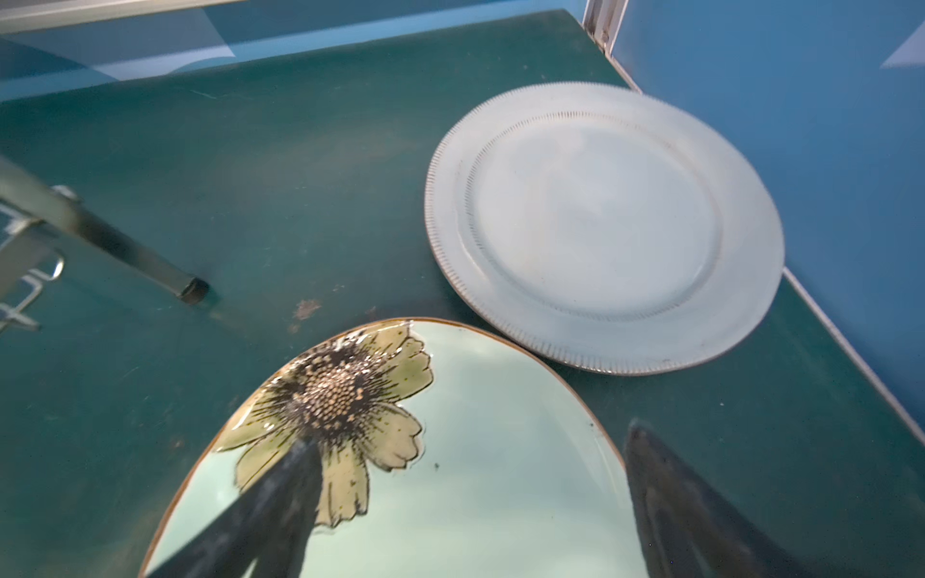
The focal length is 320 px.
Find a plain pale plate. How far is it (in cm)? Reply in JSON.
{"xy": [605, 233], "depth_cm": 22.1}
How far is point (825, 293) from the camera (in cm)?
23.2
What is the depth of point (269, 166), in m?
0.263
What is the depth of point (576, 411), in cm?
15.8
